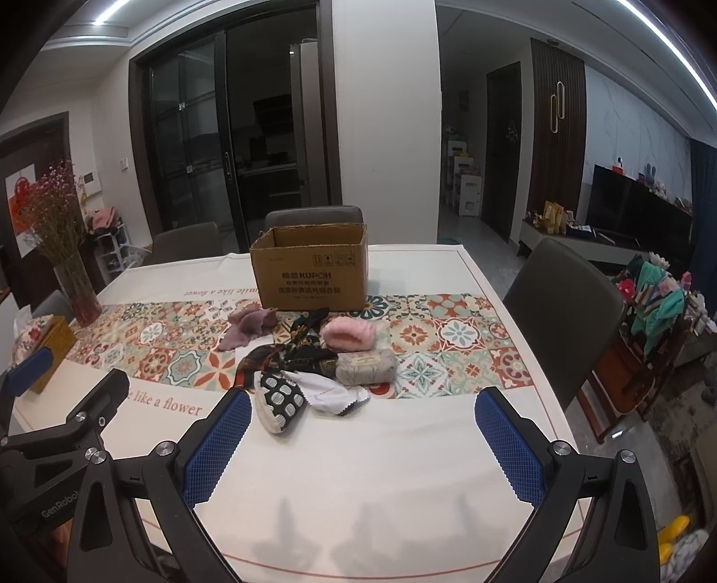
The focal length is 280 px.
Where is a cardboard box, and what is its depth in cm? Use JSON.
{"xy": [307, 266], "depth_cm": 52.8}
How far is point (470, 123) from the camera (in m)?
3.170
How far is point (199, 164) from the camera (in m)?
1.498
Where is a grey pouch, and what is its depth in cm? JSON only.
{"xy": [372, 367], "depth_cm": 41.5}
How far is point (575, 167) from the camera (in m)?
1.867
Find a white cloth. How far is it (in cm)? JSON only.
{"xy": [327, 395], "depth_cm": 39.3}
